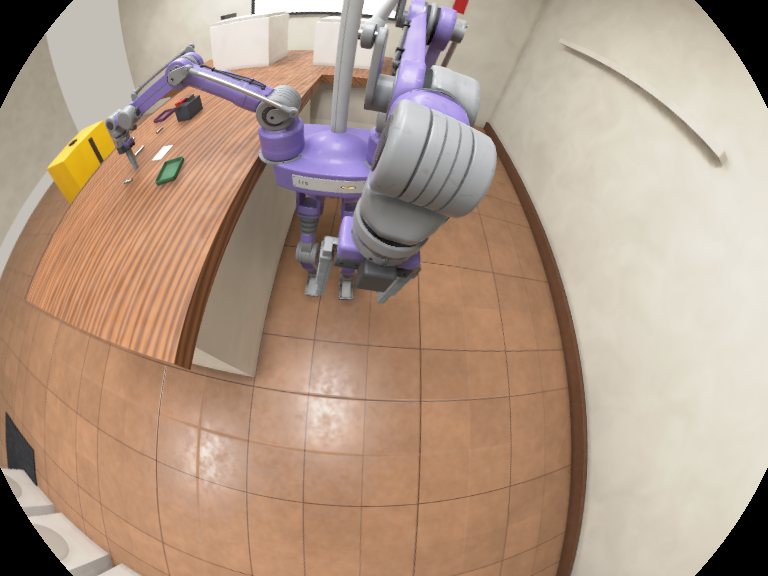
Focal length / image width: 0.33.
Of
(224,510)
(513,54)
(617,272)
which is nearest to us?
(224,510)

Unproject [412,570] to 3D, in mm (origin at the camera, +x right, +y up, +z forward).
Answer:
(159, -1574, 783)

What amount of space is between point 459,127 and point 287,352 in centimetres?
135.7

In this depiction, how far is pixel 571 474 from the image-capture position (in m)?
1.14

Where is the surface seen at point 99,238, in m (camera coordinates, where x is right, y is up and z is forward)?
(-0.979, 0.170, 0.469)

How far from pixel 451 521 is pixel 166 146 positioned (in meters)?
2.35

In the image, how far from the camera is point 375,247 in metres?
0.20

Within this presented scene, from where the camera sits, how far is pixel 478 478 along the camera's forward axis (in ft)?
3.65

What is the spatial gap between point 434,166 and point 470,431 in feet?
4.91

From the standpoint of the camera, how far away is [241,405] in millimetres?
1095

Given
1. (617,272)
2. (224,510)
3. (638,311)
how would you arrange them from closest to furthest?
1. (224,510)
2. (638,311)
3. (617,272)

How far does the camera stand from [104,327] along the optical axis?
37.6 centimetres

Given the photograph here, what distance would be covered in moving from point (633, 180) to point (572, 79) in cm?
126.3

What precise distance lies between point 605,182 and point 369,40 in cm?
207.6

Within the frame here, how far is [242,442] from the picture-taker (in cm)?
100.5

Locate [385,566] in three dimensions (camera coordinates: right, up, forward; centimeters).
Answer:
(0.8, -150.8, 78.7)

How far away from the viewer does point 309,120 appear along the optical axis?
5.072ft

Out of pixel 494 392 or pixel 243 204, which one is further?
pixel 494 392

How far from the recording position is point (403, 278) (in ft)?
1.00

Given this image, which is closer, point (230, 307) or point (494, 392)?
point (230, 307)

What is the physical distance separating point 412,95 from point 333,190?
2.142ft

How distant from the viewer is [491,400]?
1347mm

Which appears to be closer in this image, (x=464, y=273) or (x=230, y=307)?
(x=230, y=307)
